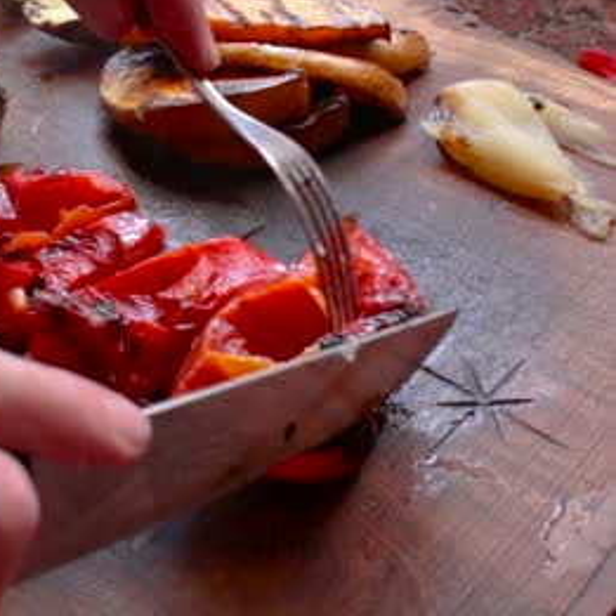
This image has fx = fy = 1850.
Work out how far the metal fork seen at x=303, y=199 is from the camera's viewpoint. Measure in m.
0.554
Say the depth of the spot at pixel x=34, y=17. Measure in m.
0.709
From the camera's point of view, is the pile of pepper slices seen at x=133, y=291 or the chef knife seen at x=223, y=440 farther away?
pile of pepper slices
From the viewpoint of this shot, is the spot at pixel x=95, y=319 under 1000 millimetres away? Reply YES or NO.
YES
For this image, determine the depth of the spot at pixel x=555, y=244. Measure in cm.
61.8
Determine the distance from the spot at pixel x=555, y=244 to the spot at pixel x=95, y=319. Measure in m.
0.176
